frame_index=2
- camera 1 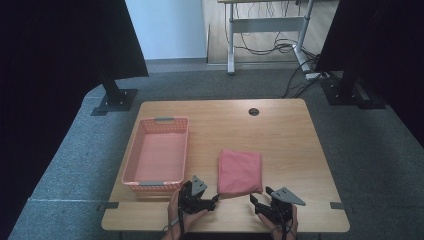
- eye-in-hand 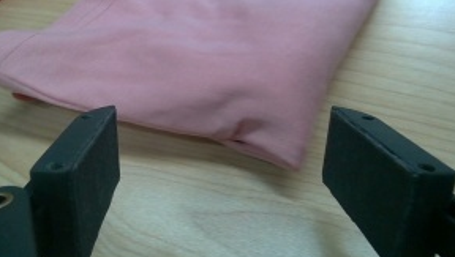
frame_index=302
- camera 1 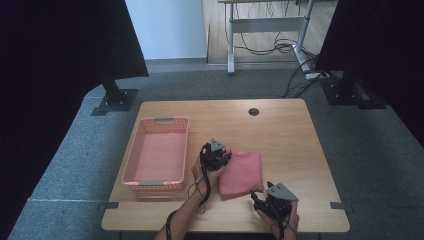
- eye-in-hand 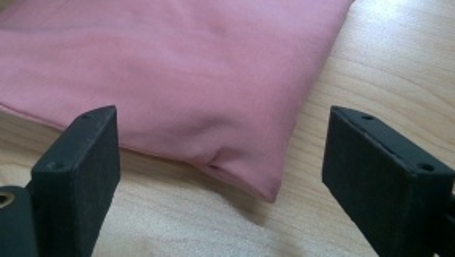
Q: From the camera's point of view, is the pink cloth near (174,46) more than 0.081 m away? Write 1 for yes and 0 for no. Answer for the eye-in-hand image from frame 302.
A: 1
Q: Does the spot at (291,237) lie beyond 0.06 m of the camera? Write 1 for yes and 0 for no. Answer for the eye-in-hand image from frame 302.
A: 1
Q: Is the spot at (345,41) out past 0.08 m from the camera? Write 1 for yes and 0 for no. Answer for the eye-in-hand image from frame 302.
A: 1
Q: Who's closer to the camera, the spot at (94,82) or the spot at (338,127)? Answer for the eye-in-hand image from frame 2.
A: the spot at (338,127)
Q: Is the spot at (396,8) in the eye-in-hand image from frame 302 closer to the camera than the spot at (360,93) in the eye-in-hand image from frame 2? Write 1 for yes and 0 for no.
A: 0
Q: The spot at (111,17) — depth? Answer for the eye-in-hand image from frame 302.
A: about 0.168 m
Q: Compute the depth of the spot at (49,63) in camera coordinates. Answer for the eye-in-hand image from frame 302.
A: about 0.135 m
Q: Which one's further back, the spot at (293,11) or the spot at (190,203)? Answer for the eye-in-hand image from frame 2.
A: the spot at (293,11)
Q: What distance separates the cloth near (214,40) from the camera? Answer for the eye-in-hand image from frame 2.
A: about 0.151 m
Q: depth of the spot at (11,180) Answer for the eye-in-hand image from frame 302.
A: about 0.130 m
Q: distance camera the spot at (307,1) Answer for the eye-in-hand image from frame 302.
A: about 0.197 m
